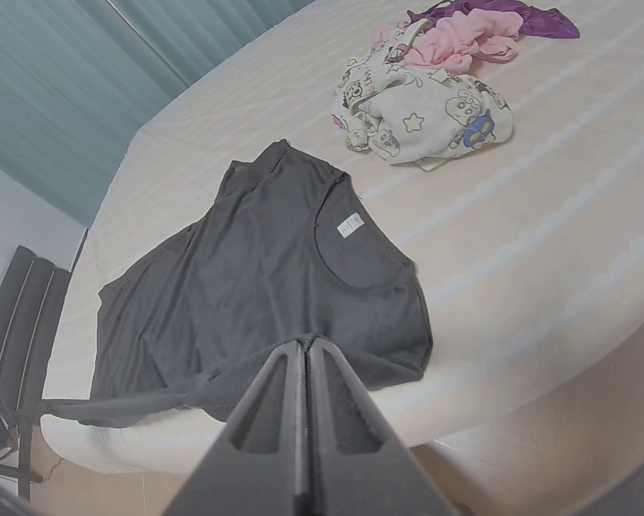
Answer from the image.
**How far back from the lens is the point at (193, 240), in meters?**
0.468 m

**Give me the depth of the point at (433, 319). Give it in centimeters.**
26.2 cm

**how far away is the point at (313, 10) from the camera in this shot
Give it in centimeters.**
85.9 cm

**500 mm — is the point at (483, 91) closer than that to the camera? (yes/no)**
yes

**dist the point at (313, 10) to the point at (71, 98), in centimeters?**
163.9 cm

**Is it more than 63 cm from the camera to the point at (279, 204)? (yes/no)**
no

